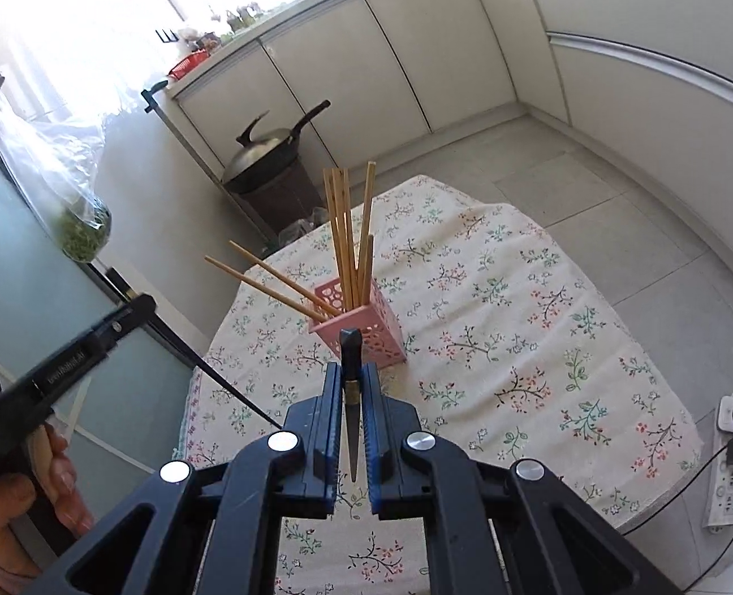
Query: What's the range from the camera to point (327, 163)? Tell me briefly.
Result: Roughly 1312 mm.
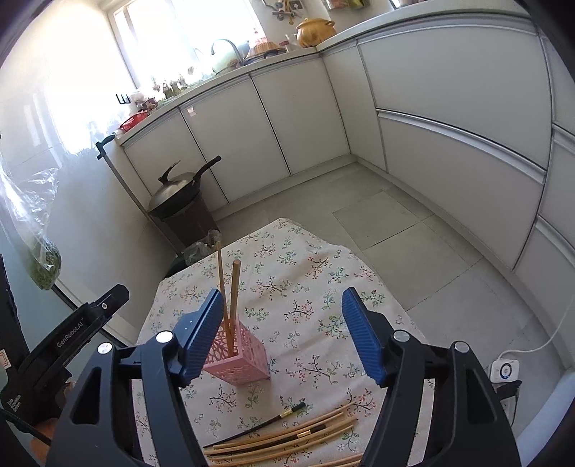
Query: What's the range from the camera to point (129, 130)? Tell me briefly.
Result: Roughly 873 mm.
